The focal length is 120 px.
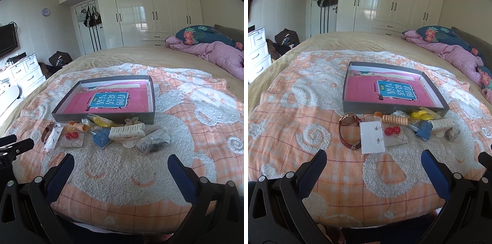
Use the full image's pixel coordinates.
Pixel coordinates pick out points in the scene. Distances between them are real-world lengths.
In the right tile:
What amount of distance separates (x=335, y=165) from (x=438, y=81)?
1.740ft

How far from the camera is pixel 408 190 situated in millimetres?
170

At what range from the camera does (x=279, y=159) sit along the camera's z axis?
162 millimetres

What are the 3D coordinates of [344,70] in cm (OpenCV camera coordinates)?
(-9.7, -19.7, 40.5)

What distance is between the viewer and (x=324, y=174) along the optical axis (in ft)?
0.56

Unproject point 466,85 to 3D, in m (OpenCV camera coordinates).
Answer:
(0.573, -0.213, 0.479)

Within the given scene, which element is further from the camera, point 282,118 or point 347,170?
point 282,118

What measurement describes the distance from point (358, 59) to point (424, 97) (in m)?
0.35

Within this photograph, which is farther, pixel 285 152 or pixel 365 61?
pixel 365 61

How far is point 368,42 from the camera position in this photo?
81.8cm

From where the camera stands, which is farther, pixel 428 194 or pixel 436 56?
pixel 436 56

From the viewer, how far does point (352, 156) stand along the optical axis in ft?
0.65

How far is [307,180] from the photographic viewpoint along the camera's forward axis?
0.07m

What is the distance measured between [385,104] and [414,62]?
41.3cm

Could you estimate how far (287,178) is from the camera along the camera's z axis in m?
0.06

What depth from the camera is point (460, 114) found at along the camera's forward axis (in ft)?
1.05

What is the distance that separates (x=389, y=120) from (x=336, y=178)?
0.522ft
